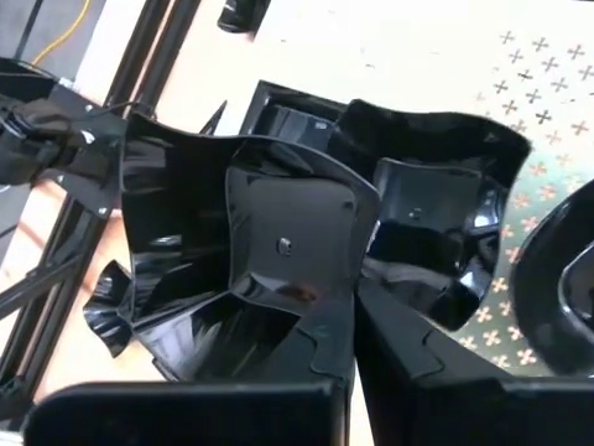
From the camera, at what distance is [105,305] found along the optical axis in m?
0.493

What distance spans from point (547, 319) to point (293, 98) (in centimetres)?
16.6

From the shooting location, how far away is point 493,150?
0.166 meters

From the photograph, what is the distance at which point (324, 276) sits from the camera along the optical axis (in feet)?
0.399

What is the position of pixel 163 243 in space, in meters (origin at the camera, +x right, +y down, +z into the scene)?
(-0.045, 0.007, 0.139)

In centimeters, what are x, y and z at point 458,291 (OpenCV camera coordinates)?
(6.9, 2.9, 16.7)

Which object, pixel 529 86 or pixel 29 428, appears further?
pixel 529 86

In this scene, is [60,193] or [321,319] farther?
[60,193]

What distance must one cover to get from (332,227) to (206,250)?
4.7 centimetres

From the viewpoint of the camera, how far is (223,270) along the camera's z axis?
14.0cm

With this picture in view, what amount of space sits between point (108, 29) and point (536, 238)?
63.7 cm

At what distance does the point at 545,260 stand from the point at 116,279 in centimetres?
45.5

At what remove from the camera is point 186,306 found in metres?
0.139

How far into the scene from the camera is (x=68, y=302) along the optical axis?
564 millimetres

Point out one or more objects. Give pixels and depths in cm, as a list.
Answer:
- wavy plate (441, 229): 18.3 cm

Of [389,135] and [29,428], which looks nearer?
[29,428]

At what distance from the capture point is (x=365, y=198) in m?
0.114

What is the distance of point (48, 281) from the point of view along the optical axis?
52.6cm
